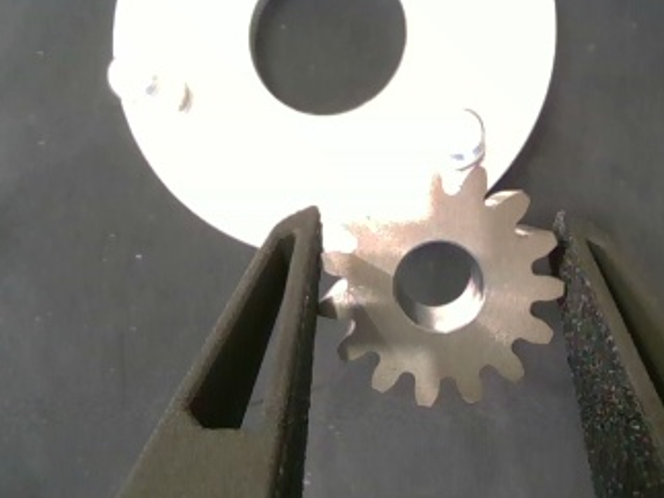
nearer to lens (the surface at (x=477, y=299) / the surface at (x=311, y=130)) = The surface at (x=477, y=299)
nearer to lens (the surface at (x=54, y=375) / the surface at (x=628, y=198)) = The surface at (x=628, y=198)
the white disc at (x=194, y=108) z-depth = 213 mm
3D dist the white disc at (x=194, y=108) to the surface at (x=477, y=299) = 134 mm
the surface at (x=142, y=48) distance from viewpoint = 217 mm
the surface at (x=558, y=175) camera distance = 200 mm
